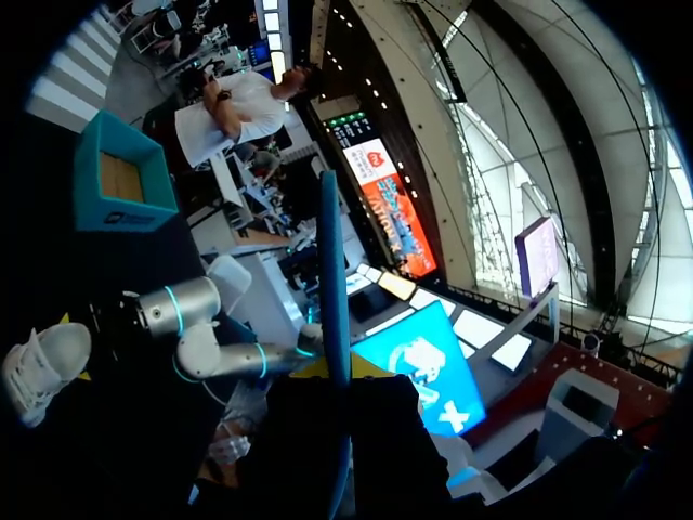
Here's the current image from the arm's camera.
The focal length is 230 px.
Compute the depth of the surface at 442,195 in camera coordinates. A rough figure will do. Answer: Looks like 5.4 meters.
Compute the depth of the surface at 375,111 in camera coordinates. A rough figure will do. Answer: Looks like 5.8 meters.
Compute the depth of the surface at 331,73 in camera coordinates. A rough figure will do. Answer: Looks like 5.5 meters.
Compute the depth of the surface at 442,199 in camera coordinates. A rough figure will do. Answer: Looks like 5.4 meters.
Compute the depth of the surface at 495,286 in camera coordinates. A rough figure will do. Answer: Looks like 4.7 meters.
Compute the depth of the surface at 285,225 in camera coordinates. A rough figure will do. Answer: Looks like 5.2 meters.
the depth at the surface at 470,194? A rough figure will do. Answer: It's about 4.9 meters away.
